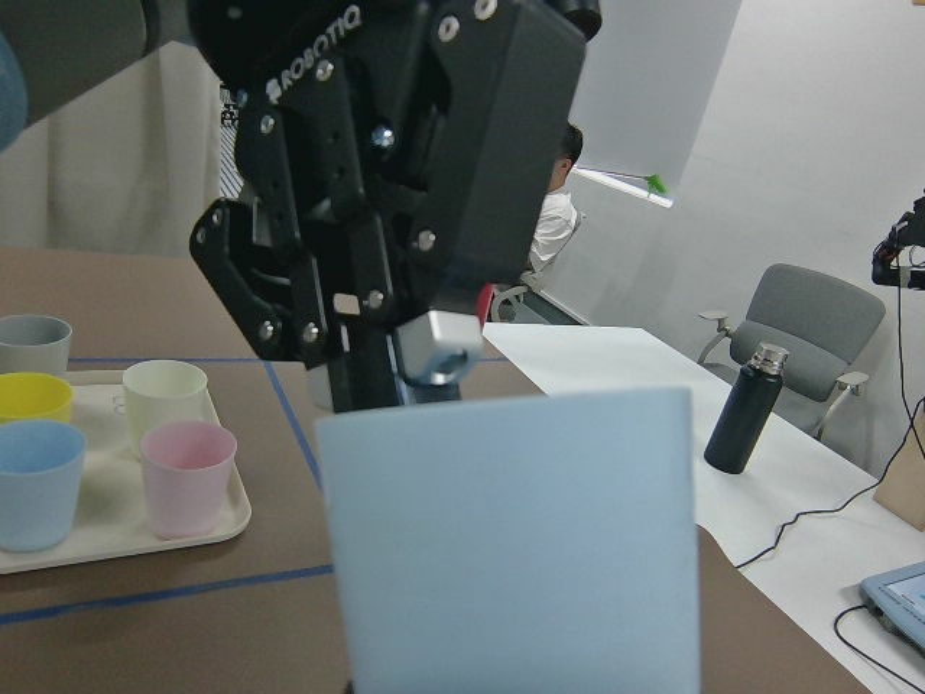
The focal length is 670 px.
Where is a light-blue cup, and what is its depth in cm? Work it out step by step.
Pixel: (44, 451)
Edge pixels: (43, 421), (43, 548)
Apparent span = 548 - 421 = 127 px
Real span ≈ 10.0 cm
Depth = focal length * real span / apparent span = 670 * 10.0 / 127 = 52.8 cm
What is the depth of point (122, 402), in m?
0.745
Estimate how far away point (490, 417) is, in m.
0.120
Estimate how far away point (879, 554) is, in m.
1.015
